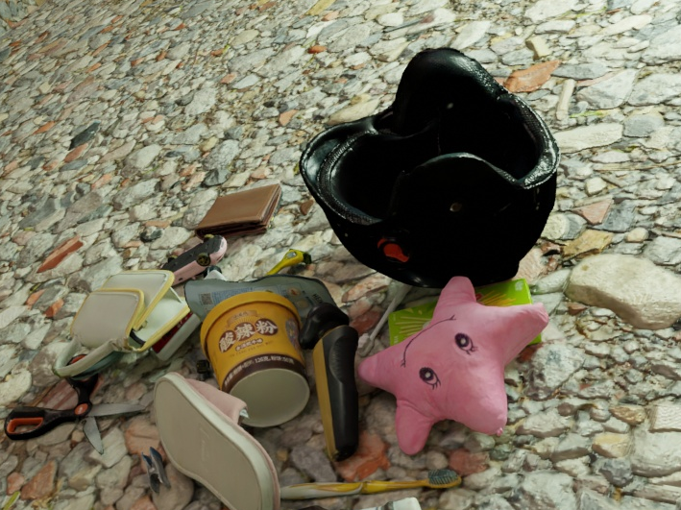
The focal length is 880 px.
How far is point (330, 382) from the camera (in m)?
0.889
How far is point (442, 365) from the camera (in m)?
0.826
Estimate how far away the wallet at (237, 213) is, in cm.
134.4
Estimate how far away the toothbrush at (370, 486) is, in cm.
84.9
